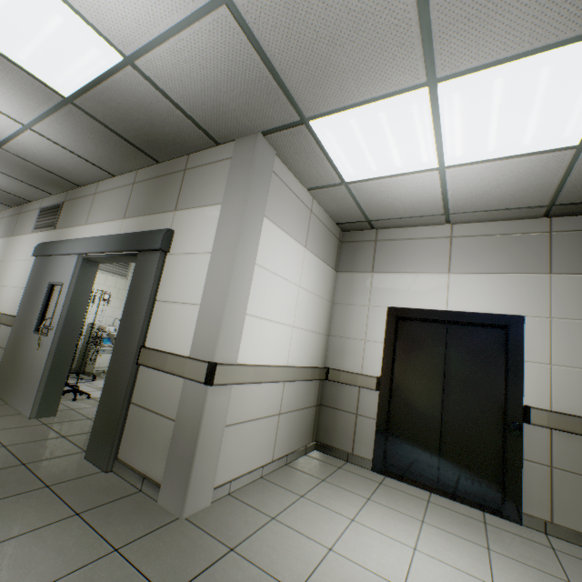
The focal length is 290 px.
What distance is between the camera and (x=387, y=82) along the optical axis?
205 centimetres

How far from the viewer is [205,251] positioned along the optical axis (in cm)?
277

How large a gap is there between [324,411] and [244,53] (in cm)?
409

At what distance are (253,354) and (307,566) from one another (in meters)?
1.59

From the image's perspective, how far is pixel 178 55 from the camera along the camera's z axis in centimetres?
210

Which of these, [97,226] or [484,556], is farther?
[97,226]

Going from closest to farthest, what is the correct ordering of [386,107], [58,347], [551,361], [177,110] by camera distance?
[386,107] < [177,110] < [551,361] < [58,347]

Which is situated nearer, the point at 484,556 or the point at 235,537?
the point at 235,537

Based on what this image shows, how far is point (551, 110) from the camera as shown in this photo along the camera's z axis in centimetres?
206

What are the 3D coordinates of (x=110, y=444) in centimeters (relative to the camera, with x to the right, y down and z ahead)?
(-167, 142, 269)

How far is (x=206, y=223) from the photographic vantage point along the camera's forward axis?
2863mm

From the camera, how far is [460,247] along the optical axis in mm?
3785

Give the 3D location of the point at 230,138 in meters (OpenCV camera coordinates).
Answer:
(-0.60, -1.52, 2.90)

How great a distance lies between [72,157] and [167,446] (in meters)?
3.75

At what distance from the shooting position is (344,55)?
191 centimetres

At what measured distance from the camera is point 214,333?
95.9 inches

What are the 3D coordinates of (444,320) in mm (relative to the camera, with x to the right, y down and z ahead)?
(1942, 375, 3688)

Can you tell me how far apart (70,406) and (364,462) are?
4.27 metres

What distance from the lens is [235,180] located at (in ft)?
9.06

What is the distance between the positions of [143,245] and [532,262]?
439 centimetres

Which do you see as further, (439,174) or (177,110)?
(439,174)

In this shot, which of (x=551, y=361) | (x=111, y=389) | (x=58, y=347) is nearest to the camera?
(x=111, y=389)

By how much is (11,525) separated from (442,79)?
406cm
